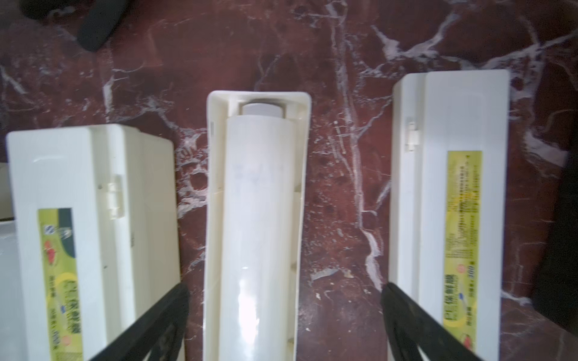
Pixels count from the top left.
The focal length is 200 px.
**how far sideways is the plastic wrap roll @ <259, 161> from the tool tip
Report lengths in cm.**
left: 2.2 centimetres

**Can you tell me how I should move the hand, sideways, vertically and forward or back, to get to the yellow-green label @ <464, 162>? Report lengths in cm.**
right: 17.1 centimetres, up: 1.4 centimetres, forward: 11.9 centimetres

**Along the gripper's forward direction, how far do the fingertips have left to the plastic wrap roll? Report lengths in cm.**
around 9.5 centimetres

**My hand camera: how far up or down to the plastic wrap roll from my aim? Report lengths in cm.**
up: 2.4 centimetres

